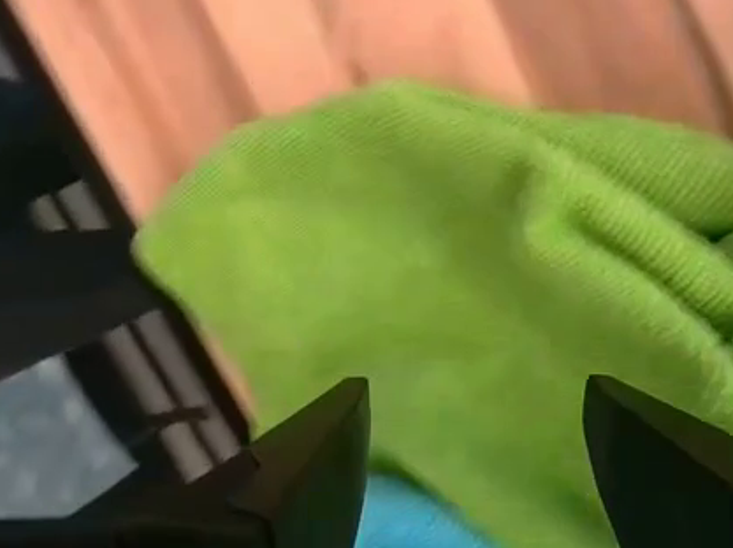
> How far back from the lens is the green towel at 563,215?
A) 9.4 centimeters
B) 14.1 centimeters
B)
> Find the left/right offset of the green towel at 563,215 relative to the tips of the gripper.
A) right 2.2 centimeters
B) left 2.2 centimeters
A)
> To center the gripper's aim on the green towel at 563,215, which vertical direction in the camera picture?
A) up
B) down
A)
